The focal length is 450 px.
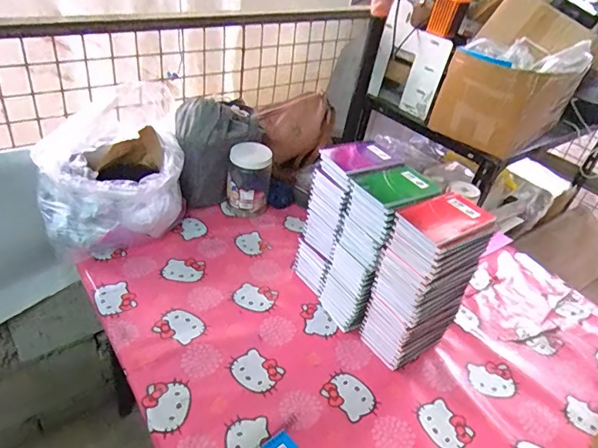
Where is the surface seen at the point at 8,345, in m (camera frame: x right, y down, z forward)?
(-0.700, 0.292, 1.040)

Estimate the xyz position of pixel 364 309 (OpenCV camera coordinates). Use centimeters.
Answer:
(11.5, 15.1, 79.3)

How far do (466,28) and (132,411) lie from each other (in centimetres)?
143.9

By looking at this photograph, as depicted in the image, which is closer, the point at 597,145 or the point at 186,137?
the point at 186,137

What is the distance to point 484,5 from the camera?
126.1 cm

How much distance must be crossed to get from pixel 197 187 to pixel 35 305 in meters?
0.477

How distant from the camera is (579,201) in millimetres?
1779

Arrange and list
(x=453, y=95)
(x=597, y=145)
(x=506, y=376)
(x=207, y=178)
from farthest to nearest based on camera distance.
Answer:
(x=597, y=145)
(x=453, y=95)
(x=207, y=178)
(x=506, y=376)

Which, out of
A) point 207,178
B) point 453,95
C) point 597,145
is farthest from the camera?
point 597,145

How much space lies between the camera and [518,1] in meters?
1.056

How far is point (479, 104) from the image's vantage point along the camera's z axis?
1.124 m

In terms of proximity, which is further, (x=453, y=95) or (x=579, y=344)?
(x=453, y=95)

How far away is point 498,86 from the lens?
1.064 m

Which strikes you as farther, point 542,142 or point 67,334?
point 542,142

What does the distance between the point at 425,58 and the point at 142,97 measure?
746 millimetres

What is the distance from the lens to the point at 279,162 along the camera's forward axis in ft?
3.949

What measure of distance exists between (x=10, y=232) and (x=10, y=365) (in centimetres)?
37.6

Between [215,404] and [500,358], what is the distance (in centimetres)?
52.0

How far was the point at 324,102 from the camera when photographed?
1.220 m

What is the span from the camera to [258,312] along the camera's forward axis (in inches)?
33.16

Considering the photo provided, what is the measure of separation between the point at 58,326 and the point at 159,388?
585 mm

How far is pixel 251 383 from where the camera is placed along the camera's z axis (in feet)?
2.335

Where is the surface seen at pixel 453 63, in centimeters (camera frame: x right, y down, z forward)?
(38.6, -40.4, 114.2)
